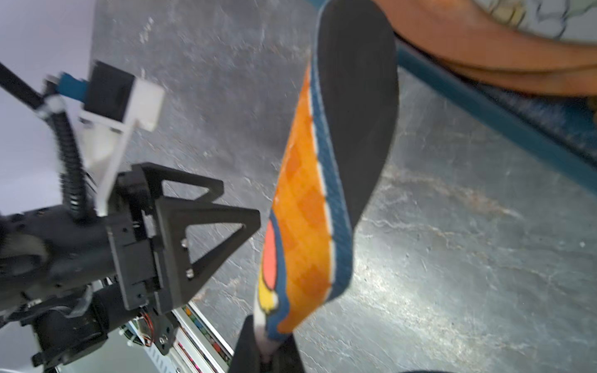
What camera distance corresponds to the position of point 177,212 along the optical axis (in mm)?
162

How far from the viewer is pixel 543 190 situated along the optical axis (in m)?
0.193

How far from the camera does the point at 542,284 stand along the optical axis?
0.201 metres

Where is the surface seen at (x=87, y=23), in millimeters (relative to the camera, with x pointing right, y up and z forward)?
(-346, 249, 405)

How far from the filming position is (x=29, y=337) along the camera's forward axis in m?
0.290

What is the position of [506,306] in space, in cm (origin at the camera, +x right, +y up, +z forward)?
(13.6, -7.4, 21.1)

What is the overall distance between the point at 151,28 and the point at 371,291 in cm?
37.6

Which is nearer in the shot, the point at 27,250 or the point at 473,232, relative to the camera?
the point at 27,250

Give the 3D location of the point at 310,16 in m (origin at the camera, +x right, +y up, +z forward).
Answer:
(0.009, 0.134, 0.236)

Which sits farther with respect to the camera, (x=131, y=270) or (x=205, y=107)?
(x=205, y=107)

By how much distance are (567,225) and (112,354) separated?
2.262ft

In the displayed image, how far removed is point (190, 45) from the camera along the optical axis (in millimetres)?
303

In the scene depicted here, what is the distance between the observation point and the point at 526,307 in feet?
0.677

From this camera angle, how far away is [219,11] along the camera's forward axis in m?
0.277

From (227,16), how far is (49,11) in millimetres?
328

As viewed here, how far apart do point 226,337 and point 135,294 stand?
0.219 metres

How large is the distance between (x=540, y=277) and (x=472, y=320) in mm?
50

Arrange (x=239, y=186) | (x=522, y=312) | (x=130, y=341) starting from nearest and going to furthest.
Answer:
1. (x=522, y=312)
2. (x=239, y=186)
3. (x=130, y=341)

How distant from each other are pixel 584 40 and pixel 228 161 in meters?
0.262

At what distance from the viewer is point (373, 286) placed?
0.819 ft

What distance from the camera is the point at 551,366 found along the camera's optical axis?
0.206 metres

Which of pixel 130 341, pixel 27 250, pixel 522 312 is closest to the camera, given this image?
pixel 27 250

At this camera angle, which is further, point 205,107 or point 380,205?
point 205,107
